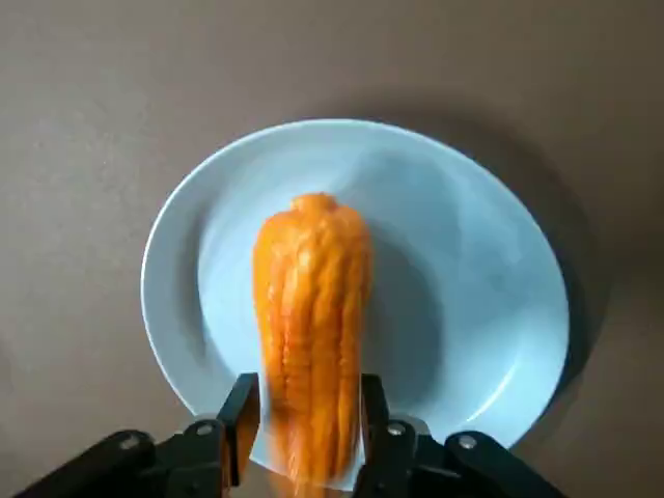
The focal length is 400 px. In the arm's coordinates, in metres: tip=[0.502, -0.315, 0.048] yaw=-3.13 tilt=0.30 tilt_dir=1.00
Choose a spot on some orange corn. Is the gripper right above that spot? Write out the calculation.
Orange corn: at (312, 251)
Where the gripper would land: (311, 391)
Offset right in the picture ≈ 0.003 m
Offset up in the picture ≈ 0.059 m
Picture right, in the arm's axes = (cos(yaw), sin(yaw)) = (cos(-3.13), sin(-3.13)) = (-1.000, -0.012)
Picture up, in the arm's axes = (-sin(yaw), cos(yaw)) = (0.012, -1.000)
Move = offset right * picture right + offset up * picture up = 0.003 * (-1.000, -0.012) + 0.059 * (0.012, -1.000) = (-0.002, -0.059) m
New position = tip + move = (0.502, -0.315) + (-0.002, -0.059) = (0.500, -0.374) m
Length of the move = sqrt((-0.002)^2 + (-0.059)^2) = 0.059 m
Lined up (within 0.02 m)? 0.059 >= 0.02, so no
